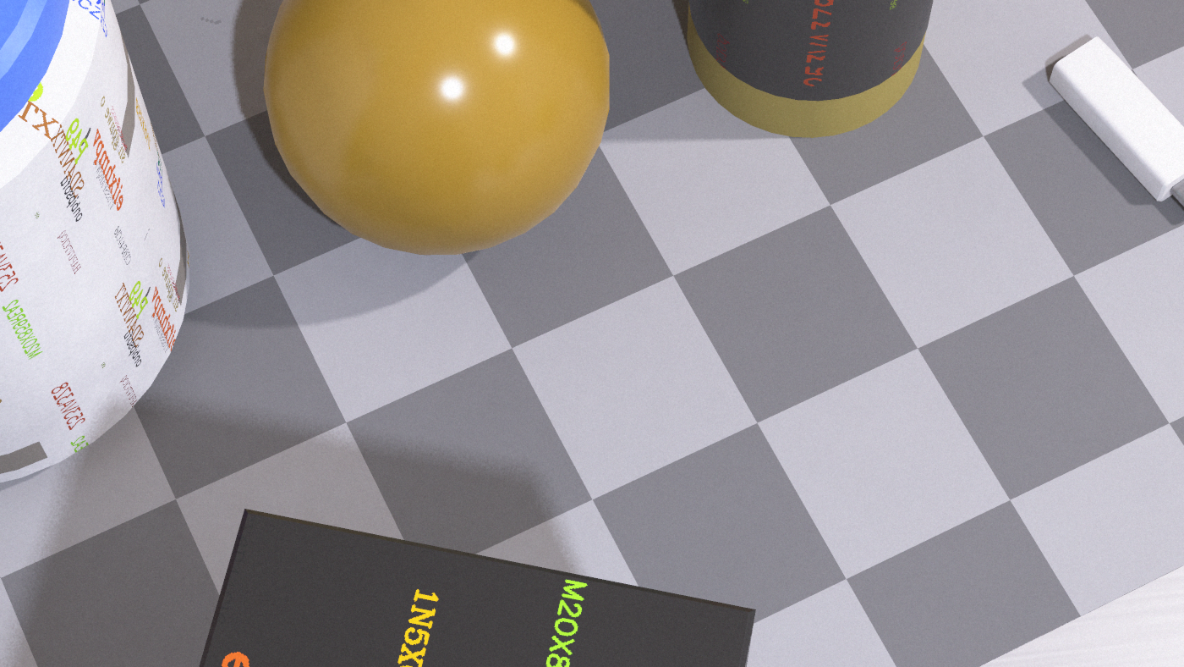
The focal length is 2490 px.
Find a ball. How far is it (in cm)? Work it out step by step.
Position in the image: (437, 113)
Opposite edges: (271, 127), (604, 127)
Size in pixels = 604 - 271 = 333 px
Actual size ≈ 6.3 cm
Depth = focal length · actual size / size in pixels = 2490 · 6.3 / 333 = 47.1 cm
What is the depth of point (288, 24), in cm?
46.3
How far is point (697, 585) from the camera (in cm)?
47.2
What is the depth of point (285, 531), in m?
0.321
